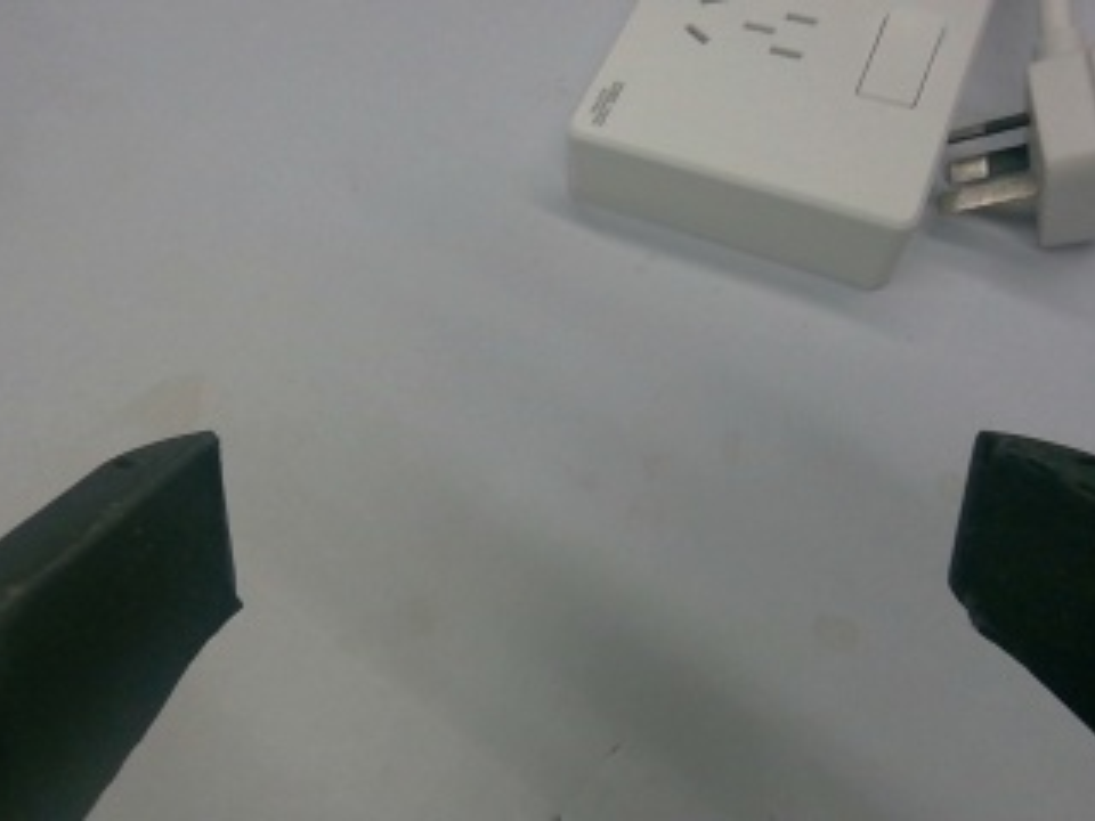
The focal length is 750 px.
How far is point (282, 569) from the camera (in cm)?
17.4
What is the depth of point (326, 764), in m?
0.155
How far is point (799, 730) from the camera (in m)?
0.148
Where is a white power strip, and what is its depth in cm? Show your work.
Location: (757, 128)
Opposite edges: (617, 47), (937, 148)
Size in the image = √((937 − 617)² + (148 − 47)²) = 336 px
True size ≈ 8.3 cm
Depth = focal length × true size ÷ size in the image = 750 × 8.3 ÷ 336 = 18.5 cm
